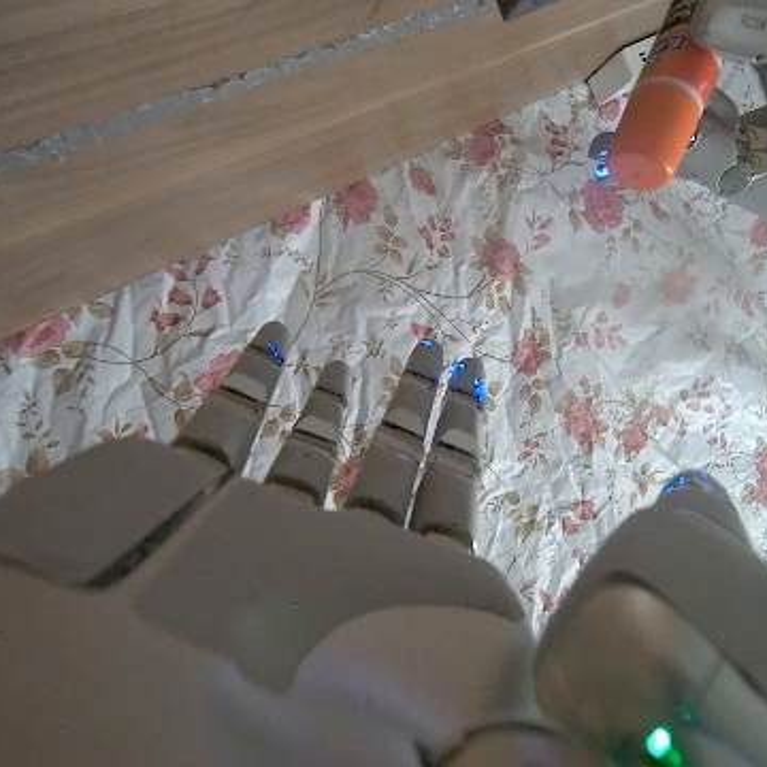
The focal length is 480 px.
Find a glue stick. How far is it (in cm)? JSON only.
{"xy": [672, 92], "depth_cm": 17.5}
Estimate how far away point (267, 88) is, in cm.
32.1
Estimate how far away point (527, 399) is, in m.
0.657
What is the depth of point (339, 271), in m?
0.589
